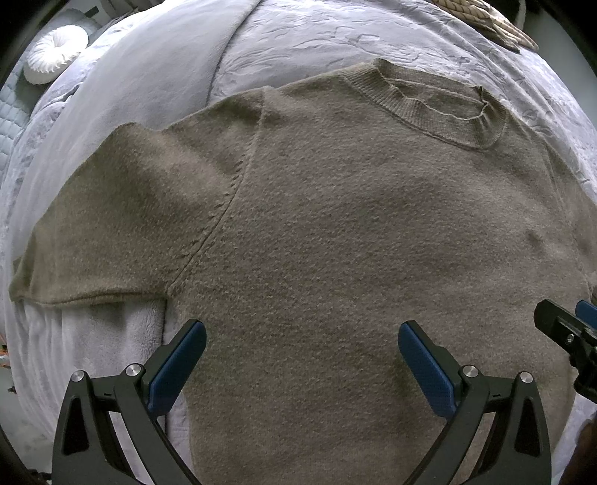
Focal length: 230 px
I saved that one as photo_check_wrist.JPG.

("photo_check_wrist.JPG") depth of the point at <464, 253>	10.7 cm
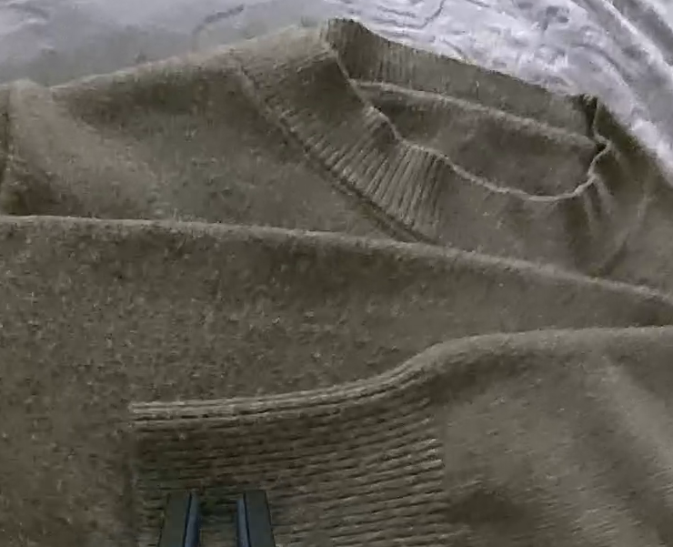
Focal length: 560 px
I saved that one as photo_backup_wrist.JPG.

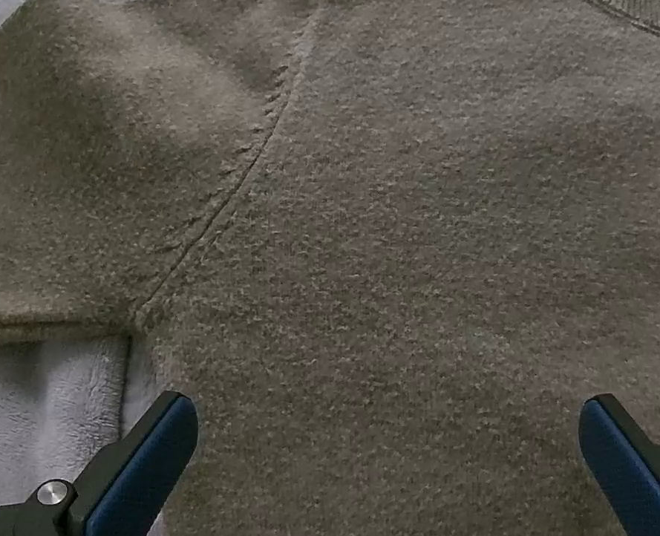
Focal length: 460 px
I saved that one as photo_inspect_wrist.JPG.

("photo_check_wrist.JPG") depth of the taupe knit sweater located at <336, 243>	11.6 cm
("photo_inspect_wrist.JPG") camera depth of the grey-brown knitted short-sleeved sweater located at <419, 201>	11.9 cm
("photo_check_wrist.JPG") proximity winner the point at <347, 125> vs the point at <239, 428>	The point at <239, 428>
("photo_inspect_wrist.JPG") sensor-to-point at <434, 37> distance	12.2 cm
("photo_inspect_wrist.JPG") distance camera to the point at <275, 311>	12.3 cm
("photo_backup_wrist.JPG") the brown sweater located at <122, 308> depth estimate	13.0 cm
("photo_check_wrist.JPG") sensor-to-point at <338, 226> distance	11.7 cm
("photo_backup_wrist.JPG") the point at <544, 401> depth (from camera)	15.2 cm
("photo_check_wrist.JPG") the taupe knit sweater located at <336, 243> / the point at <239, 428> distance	12.1 cm
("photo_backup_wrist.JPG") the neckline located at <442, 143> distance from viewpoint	19.2 cm
